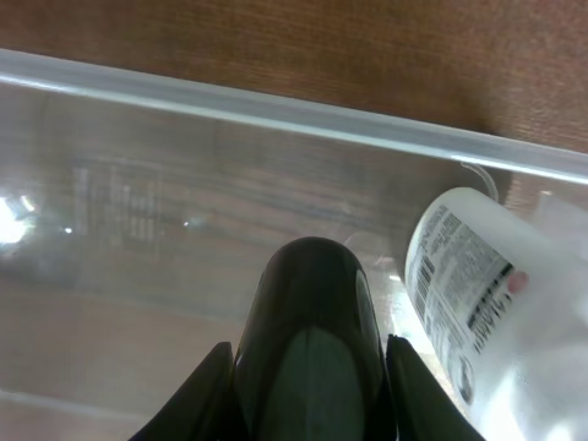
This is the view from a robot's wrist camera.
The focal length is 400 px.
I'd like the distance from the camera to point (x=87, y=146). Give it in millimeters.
189 millimeters
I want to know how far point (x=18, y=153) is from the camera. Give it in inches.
7.5 inches
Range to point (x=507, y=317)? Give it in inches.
4.2 inches
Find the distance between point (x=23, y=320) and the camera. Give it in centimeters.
22.5 centimeters
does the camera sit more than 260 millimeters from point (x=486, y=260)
no
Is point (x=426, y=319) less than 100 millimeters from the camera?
no
